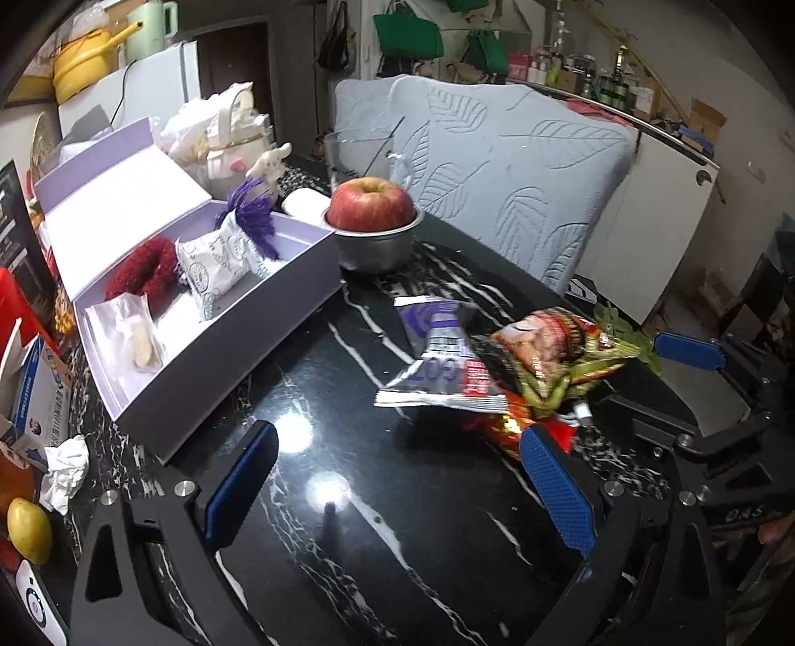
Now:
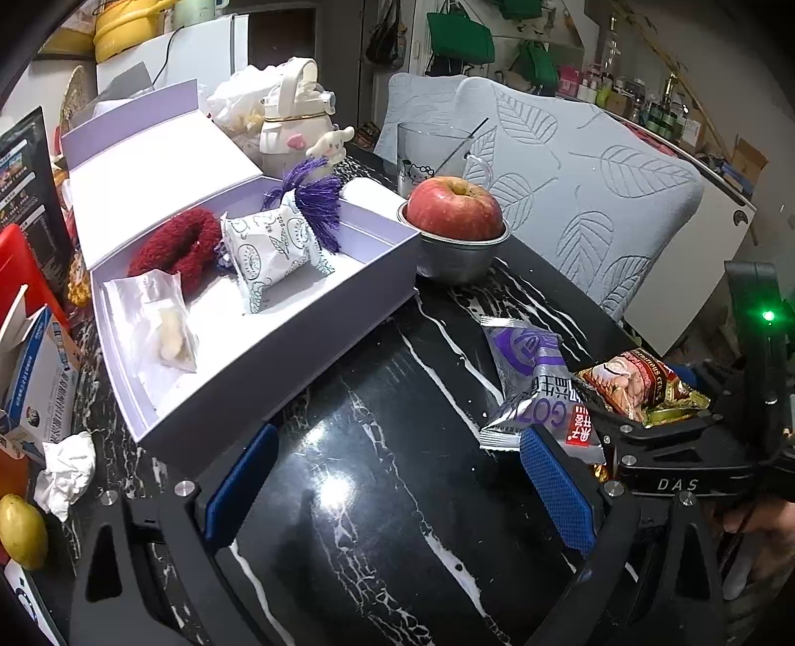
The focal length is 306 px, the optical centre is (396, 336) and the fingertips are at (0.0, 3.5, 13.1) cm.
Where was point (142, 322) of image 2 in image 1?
[117, 335]
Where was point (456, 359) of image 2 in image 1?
[376, 337]
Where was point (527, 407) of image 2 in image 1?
[419, 366]
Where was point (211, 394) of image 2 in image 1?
[169, 379]
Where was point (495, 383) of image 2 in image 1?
[411, 354]
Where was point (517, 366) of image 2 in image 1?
[422, 335]
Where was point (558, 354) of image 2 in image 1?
[452, 317]
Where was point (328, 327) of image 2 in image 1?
[259, 322]
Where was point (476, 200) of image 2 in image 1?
[382, 194]
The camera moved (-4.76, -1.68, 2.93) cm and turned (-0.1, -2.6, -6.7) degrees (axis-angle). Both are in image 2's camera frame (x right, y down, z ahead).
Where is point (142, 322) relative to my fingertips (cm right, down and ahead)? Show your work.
Same point in image 1: (117, 335)
Lens distortion: too large to triangulate
Estimated depth ≈ 15.2 cm
Right of the camera ≈ -17.0 cm
Down from the camera ≈ -0.9 cm
From the fingertips = (right, down, depth) - fingertips = (-17.0, -0.9, 15.2) - (0.0, 3.5, 13.1) = (-17.0, -4.4, 2.1) cm
Between the fingers? no
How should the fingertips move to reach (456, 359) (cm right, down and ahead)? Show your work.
Same point in image 1: (376, 337)
Lens distortion: small
Corrected for the turn = (376, 337) rotated by (0.1, 2.6, 6.7) degrees = (390, 335)
Parallax in x = 390 - 456 = -66 px
Pixels from centre = 390 - 396 = -6 px
Depth = (focal length × move right - pixels from centre × move ahead) / parallax = (306 × (-4.76) - (-6) × 2.93) / (-66) = (-1456.56 - (-17.58)) / (-66) = -1438.98 / (-66) = 21.8 cm
Right of the camera = (x - centre x) × depth / focal length = (456 - 396) × 21.8 / 306 = 4.3 cm
Down from the camera = (y - centre y) × depth / focal length = (359 - 336) × 21.8 / 306 = 1.6 cm
From the fingertips = (right, down, depth) - fingertips = (4.3, 1.6, 21.8) - (0.0, 3.5, 13.1) = (4.3, -1.9, 8.7) cm
Between the fingers? no
